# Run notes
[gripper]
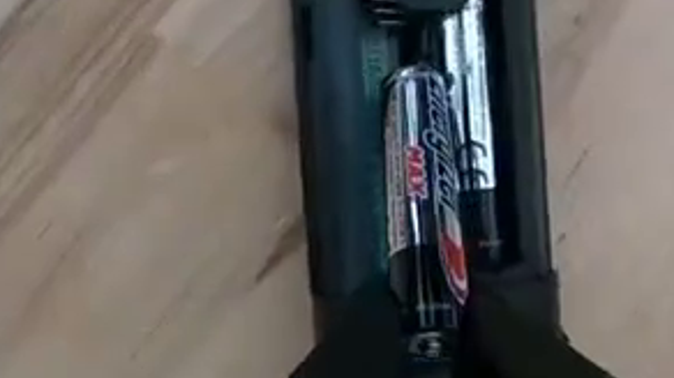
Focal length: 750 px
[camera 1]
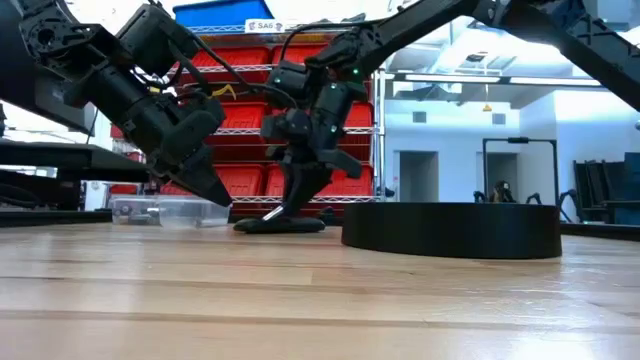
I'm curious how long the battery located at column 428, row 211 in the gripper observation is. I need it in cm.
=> 4 centimeters.
